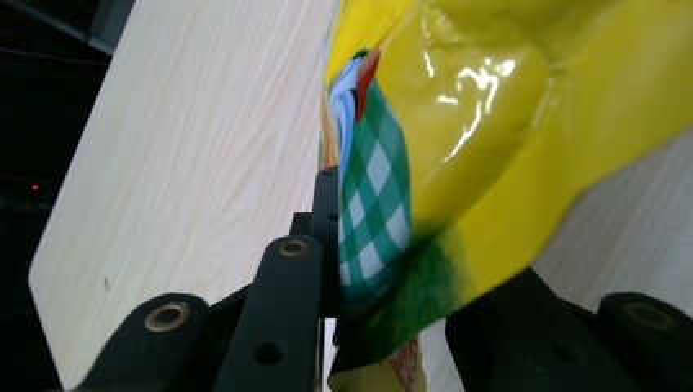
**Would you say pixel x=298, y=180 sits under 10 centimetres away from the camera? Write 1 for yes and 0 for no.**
0

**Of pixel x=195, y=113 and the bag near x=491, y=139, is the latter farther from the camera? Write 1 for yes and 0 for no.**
0

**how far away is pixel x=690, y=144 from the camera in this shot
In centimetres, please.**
I'd estimate 11.8 centimetres.

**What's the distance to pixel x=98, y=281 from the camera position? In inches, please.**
Approximately 13.4 inches.

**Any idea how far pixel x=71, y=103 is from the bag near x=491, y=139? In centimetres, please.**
Roughly 218.7 centimetres in a straight line.

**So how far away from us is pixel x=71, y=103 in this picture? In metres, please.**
Estimated at 1.703 metres.

